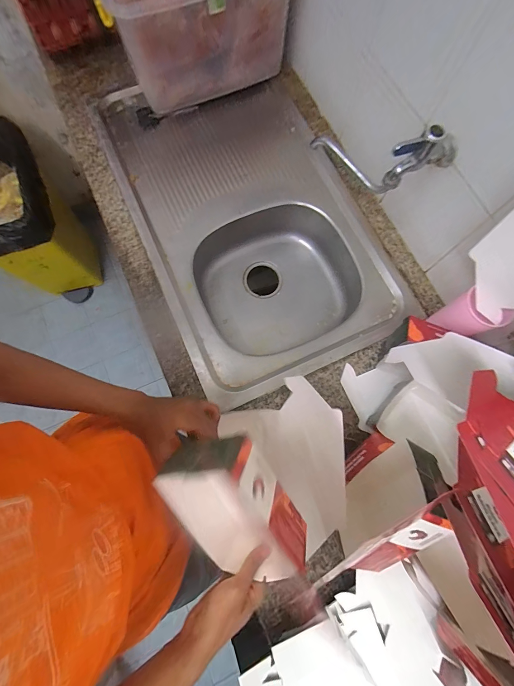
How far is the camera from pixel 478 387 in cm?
38.5

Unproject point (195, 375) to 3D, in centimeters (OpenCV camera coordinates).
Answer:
(-12.9, 6.7, 64.1)

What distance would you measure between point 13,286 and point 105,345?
56.8 centimetres

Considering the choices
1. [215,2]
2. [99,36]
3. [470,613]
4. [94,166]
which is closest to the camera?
[470,613]

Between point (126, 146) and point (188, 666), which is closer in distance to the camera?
point (188, 666)

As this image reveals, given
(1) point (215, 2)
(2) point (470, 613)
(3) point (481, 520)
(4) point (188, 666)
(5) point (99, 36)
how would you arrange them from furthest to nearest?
(5) point (99, 36)
(1) point (215, 2)
(2) point (470, 613)
(3) point (481, 520)
(4) point (188, 666)

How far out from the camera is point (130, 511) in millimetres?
396

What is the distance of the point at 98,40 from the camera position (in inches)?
34.46

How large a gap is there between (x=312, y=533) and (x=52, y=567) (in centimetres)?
34.2

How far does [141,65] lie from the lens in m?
0.736

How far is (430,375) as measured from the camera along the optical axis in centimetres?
52.2

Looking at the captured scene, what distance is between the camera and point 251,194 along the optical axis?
0.811 m

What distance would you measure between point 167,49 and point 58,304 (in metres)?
1.336

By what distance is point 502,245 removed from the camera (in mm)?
454

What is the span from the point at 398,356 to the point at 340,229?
1.197 feet

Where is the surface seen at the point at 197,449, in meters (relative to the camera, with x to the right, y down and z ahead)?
(-0.073, 0.132, 0.380)

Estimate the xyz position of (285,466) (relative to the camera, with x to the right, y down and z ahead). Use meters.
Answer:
(0.050, 0.216, 0.537)

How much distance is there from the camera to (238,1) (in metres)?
0.623

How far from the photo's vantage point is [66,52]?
34.06 inches

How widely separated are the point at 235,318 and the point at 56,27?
0.892 meters

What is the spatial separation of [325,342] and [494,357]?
29.7 cm

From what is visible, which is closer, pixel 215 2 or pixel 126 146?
pixel 215 2
